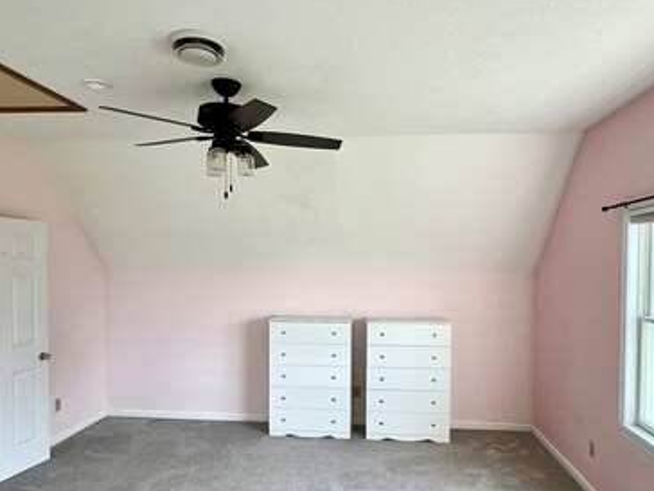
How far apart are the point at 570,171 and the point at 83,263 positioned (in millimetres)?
4388

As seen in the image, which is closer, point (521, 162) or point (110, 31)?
point (110, 31)

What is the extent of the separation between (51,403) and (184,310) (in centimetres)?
139

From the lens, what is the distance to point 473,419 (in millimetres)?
4230

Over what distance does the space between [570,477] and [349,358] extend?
1.96m

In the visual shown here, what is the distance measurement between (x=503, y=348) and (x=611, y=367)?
157 cm

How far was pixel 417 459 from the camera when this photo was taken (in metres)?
3.52

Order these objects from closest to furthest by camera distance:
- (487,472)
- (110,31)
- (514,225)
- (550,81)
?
(110,31)
(550,81)
(487,472)
(514,225)

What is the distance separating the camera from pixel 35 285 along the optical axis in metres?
3.58

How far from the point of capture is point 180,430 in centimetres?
421

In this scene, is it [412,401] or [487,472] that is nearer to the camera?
[487,472]

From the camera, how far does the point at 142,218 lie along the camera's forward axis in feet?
13.8

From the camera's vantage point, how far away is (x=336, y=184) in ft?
12.3

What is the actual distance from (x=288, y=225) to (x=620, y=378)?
2.78 m

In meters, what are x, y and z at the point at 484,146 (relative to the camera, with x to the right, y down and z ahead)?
(1.19, -0.72, 3.41)

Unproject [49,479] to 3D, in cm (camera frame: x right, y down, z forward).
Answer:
(-200, 171, 320)

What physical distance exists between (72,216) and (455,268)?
11.9ft

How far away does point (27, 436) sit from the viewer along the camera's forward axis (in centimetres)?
340

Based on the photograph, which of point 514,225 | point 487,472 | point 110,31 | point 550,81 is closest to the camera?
point 110,31

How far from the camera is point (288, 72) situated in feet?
7.70

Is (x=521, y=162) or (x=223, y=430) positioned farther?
(x=223, y=430)

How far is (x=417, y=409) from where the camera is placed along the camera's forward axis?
393cm

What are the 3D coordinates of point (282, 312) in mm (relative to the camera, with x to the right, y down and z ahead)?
(-435, 706, 4563)
